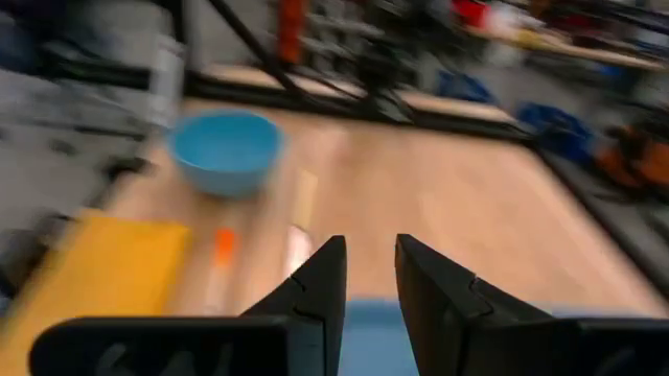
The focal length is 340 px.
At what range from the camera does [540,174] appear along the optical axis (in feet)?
2.12

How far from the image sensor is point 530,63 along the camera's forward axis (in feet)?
13.65

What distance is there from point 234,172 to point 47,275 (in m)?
0.20

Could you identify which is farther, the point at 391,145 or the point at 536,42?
the point at 536,42

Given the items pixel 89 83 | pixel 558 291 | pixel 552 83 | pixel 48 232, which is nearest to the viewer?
pixel 48 232

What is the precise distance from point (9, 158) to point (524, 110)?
3419mm

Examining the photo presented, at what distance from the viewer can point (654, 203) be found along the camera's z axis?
2261mm

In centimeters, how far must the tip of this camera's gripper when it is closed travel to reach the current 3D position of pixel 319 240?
31.6

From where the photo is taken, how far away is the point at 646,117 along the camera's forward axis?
2.17 m

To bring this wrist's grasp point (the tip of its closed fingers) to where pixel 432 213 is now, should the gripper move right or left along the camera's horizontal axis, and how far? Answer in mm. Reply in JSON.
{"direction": "right", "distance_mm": 132}

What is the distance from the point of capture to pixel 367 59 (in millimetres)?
623

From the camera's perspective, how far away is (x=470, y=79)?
3.10 m

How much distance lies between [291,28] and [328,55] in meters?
0.48

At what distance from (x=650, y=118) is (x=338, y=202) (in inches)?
104.97

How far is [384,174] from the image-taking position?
0.56m

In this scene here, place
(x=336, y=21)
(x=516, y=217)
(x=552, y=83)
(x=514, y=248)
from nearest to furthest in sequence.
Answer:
(x=514, y=248) < (x=516, y=217) < (x=336, y=21) < (x=552, y=83)

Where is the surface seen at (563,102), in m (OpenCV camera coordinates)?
(2.213, -0.849, 3.233)

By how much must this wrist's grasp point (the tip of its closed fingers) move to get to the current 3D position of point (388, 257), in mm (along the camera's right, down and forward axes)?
(54, 65, 308)

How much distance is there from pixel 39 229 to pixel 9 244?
2.9 cm

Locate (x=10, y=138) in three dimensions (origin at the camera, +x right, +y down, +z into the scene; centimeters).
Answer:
(-160.6, -25.6, 164.4)

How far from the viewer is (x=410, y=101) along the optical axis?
788 mm

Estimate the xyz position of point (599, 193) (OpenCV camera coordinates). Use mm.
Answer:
(1803, 24, 2276)

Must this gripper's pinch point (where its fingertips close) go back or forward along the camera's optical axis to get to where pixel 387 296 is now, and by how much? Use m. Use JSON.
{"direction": "forward", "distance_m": 0.264}

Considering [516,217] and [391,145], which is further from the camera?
[391,145]

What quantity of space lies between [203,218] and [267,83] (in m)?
0.39

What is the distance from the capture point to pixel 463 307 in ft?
0.20

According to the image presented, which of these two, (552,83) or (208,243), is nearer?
(208,243)
